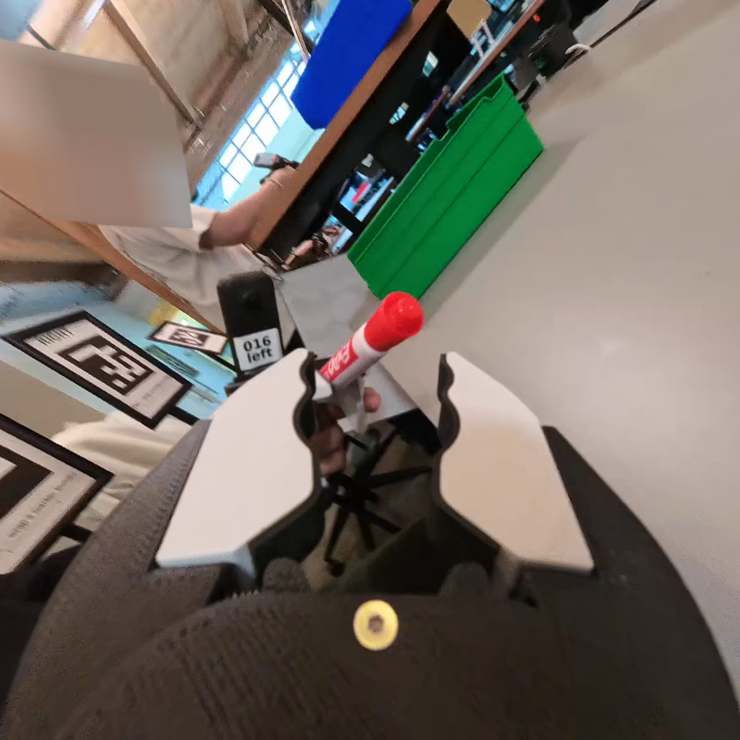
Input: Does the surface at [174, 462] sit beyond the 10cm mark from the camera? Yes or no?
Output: no
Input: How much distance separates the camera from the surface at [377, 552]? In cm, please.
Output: 28.2cm
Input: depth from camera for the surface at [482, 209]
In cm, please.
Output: 48.0cm
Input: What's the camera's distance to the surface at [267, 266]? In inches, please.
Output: 32.7in
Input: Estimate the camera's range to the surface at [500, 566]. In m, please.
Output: 0.064m
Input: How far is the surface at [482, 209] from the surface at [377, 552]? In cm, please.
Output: 43.2cm
